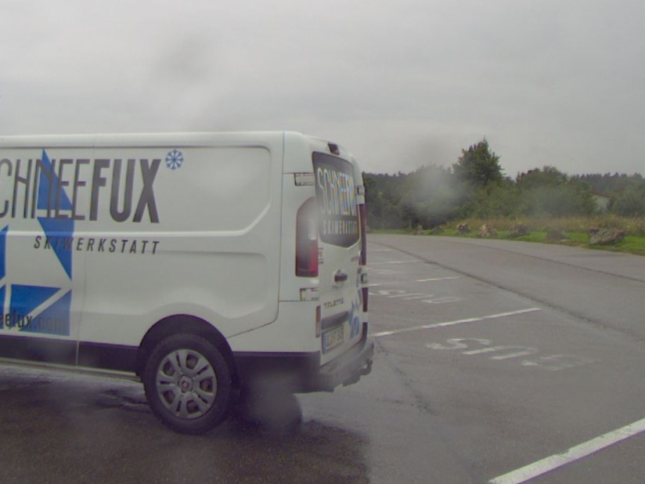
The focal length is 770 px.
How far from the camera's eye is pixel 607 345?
8.98 m

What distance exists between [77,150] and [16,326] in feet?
4.31

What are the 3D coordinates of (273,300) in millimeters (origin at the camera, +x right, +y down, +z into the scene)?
(-317, 345, 4826)

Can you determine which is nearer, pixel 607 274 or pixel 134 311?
pixel 134 311

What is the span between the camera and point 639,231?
29.5 meters

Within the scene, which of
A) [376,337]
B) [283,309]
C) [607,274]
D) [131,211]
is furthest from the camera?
[607,274]

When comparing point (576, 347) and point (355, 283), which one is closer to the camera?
point (355, 283)

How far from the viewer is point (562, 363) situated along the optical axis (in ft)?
26.3

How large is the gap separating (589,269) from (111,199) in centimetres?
1497

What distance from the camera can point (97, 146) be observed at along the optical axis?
5216 millimetres

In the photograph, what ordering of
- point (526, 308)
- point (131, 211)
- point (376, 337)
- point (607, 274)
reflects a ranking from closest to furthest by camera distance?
1. point (131, 211)
2. point (376, 337)
3. point (526, 308)
4. point (607, 274)

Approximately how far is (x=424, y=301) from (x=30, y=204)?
25.8ft

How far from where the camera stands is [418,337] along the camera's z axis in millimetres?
9168

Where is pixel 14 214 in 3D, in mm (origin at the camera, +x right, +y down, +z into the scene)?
(-2251, -191, 5359)

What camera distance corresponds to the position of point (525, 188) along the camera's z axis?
253 ft

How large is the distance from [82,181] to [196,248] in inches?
39.4

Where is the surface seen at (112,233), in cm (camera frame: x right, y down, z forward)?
(-143, -5, 508)

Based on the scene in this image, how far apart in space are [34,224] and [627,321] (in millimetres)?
8133

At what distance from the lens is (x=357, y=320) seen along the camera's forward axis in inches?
190

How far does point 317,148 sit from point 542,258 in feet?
56.3

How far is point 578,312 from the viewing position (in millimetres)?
11573

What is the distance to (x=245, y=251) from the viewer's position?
4.88 m

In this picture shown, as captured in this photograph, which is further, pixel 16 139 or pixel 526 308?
pixel 526 308
